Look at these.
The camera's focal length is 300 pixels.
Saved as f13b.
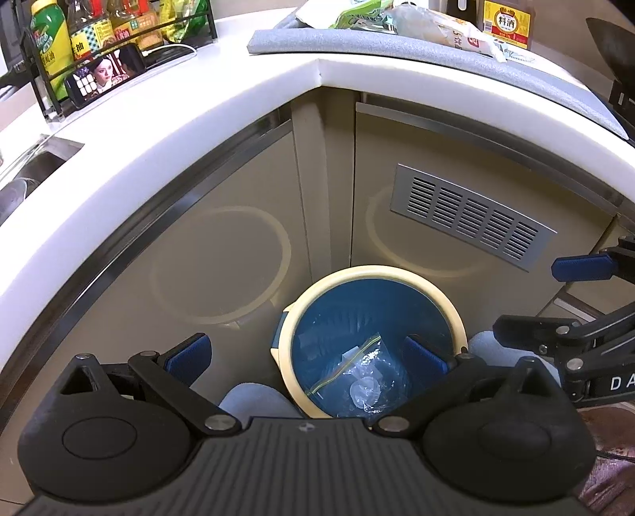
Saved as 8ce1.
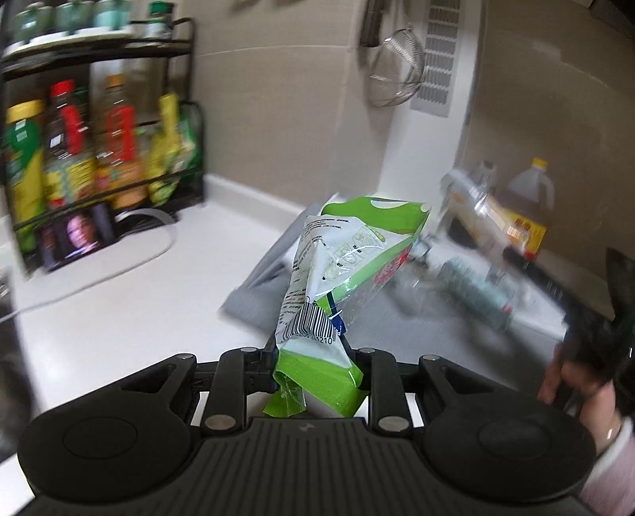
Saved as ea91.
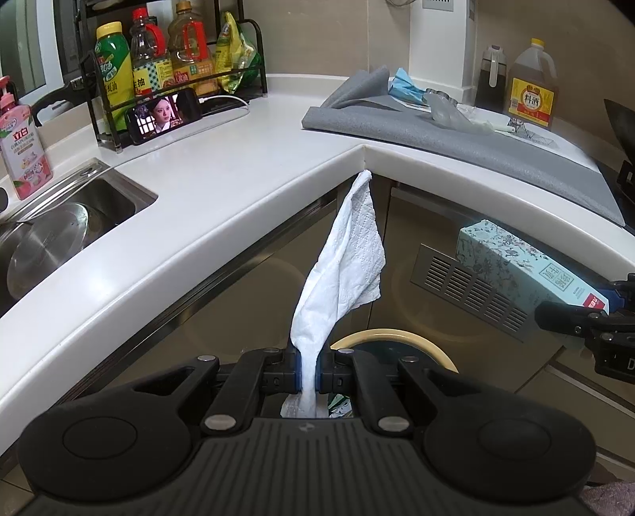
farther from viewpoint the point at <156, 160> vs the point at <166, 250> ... the point at <156, 160>
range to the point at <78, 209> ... 34.3 cm
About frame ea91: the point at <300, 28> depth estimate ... 53.2 cm
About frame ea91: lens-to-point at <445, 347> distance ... 52.6 cm
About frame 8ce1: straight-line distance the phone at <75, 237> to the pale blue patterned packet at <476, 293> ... 66.2 cm
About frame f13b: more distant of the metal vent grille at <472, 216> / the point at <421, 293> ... the point at <421, 293>
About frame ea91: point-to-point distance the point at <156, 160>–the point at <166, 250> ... 25.6 cm
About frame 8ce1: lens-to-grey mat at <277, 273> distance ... 40.5 cm
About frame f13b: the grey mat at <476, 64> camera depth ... 23.7 cm
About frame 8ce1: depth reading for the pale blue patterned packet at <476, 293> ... 40.2 cm
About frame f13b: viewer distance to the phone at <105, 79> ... 37.2 cm
